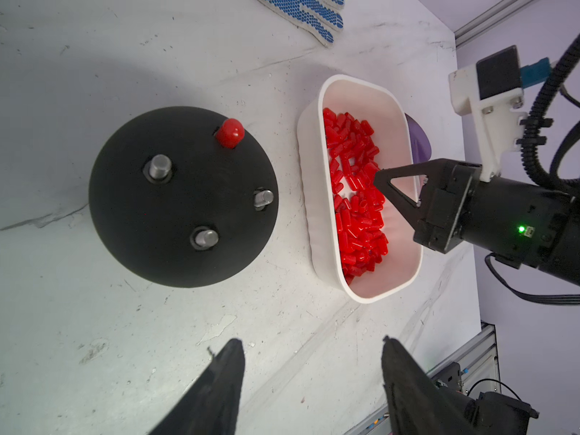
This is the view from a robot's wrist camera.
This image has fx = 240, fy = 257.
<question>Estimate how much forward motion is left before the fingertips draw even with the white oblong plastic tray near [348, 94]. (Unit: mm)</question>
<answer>282 millimetres.</answer>
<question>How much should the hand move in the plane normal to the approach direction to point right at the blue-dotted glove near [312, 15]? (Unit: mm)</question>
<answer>7 millimetres left / 165 millimetres up.</answer>
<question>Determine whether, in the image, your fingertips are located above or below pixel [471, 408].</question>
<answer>Above.</answer>
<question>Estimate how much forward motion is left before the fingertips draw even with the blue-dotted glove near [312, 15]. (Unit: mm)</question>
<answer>352 millimetres.</answer>
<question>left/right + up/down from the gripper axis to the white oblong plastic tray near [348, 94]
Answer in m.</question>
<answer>0.040 metres right / 0.075 metres up.</answer>
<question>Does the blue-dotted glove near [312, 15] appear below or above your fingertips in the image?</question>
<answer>Above.</answer>
